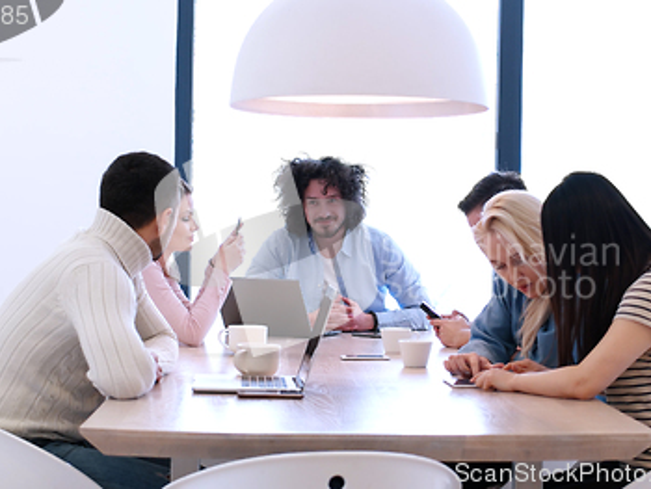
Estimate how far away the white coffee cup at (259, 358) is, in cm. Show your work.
Endpoints: (233, 360), (279, 360)
Real size ≈ 10.4 cm
Size in pixels = 279 - 233 = 46 px
Focal length ≈ 800 px
Distance from the camera = focal length × real size / size in pixels = 800 × 10.4 / 46 = 180.9 cm
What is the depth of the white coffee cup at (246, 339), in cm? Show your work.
Endpoints: (227, 339), (267, 339)
Real size ≈ 10.3 cm
Size in pixels = 267 - 227 = 40 px
Distance from the camera = focal length × real size / size in pixels = 800 × 10.3 / 40 = 206.0 cm
